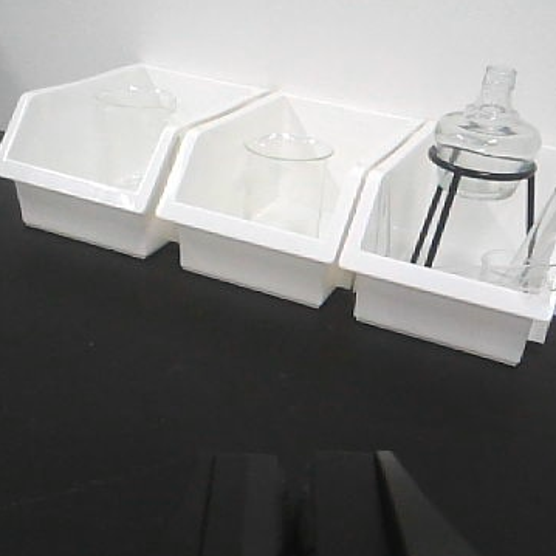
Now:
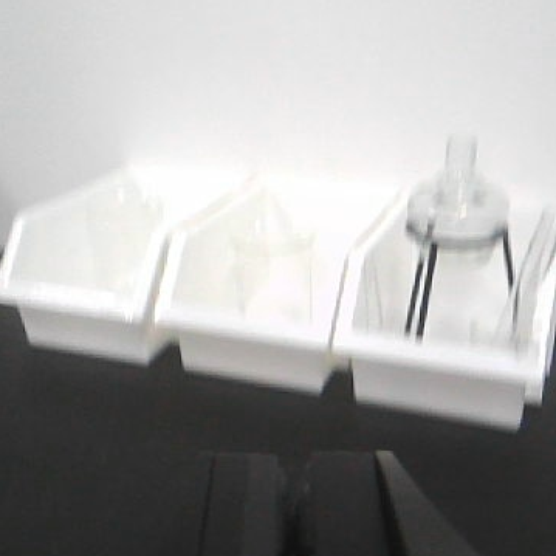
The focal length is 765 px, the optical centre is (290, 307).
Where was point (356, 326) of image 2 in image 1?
[365, 247]
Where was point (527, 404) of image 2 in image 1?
[529, 344]
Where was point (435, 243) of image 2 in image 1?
[458, 175]
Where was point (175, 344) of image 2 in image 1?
[175, 242]
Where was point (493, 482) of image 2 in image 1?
[484, 419]
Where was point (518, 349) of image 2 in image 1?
[528, 289]
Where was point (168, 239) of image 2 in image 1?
[178, 137]
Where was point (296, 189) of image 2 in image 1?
[317, 102]
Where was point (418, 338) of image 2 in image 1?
[427, 267]
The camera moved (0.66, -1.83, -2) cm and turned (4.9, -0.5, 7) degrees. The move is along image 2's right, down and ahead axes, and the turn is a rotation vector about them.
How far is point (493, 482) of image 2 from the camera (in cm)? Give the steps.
Match in image 1: (484, 419)
Lens distortion: small
Without the rotation = (484, 419) rotated by (-4.9, 0.5, -7) degrees = (511, 461)
Disparity in y = 461 − 482 = -21 px
Pixels from centre = 461 − 307 = 154 px
Depth = (focal length × move down − pixels from centre × move ahead) / disparity = (765 × (-1.83) − 154 × (-2)) / (-21) = (-1399.95 − (-308)) / (-21) = -1091.95 / (-21) = 52.0 cm
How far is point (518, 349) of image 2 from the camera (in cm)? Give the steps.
Match in image 1: (528, 289)
Lens distortion: small
Without the rotation = (528, 289) rotated by (-4.9, 0.5, -7) degrees = (535, 325)
Disparity in y = 325 − 349 = -24 px
Pixels from centre = 325 − 307 = 18 px
Depth = (focal length × move down − pixels from centre × move ahead) / disparity = (765 × (-1.83) − 18 × (-2)) / (-24) = (-1399.95 − (-36)) / (-24) = -1363.95 / (-24) = 56.8 cm
